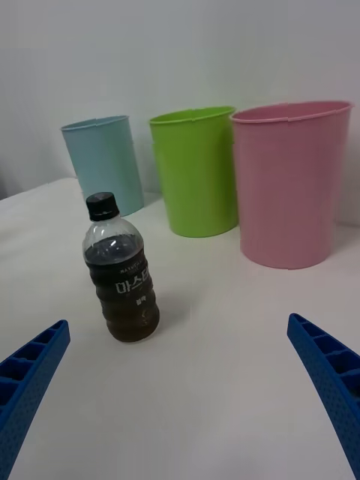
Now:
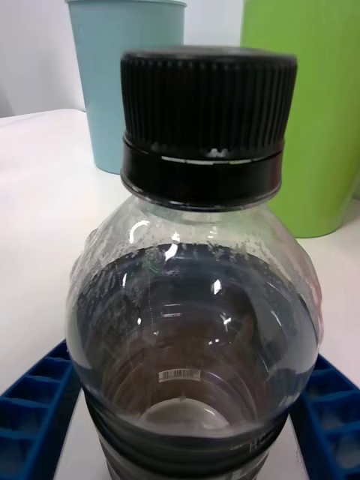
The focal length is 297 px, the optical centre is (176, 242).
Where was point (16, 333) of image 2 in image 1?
[60, 300]
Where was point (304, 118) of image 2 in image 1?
[188, 175]
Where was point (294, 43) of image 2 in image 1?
[172, 144]
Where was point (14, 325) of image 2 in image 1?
[59, 298]
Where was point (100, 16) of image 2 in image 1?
[80, 135]
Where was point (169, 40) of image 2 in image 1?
[121, 138]
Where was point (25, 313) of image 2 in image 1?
[62, 293]
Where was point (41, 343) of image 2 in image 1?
[73, 302]
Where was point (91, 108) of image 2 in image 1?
[81, 182]
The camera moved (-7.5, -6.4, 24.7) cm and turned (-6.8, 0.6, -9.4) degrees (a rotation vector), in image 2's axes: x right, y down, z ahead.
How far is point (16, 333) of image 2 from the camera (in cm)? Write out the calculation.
Same point in image 1: (60, 300)
Lens distortion: small
Without the rotation = (60, 300) rotated by (6.8, -0.6, 9.4) degrees = (53, 245)
Disparity in y = 245 - 333 = -88 px
Pixels from centre = 245 - 242 = 3 px
Depth = (focal length * move down - pixels from centre * move ahead) / disparity = (297 * (-6.4) - 3 * 24.7) / (-88) = (-1900.8 - 74.1) / (-88) = -1974.9 / (-88) = 22.4 cm
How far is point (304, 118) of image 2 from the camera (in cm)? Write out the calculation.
Same point in image 1: (188, 175)
Lens distortion: small
Without the rotation = (188, 175) rotated by (6.8, -0.6, 9.4) degrees = (199, 140)
Disparity in x = 199 - 304 = -105 px
Pixels from centre = 199 - 176 = 23 px
Depth = (focal length * move right - pixels from centre * move ahead) / disparity = (297 * (-7.5) - 23 * 24.7) / (-105) = (-2227.5 - 568.1) / (-105) = -2795.6 / (-105) = 26.6 cm
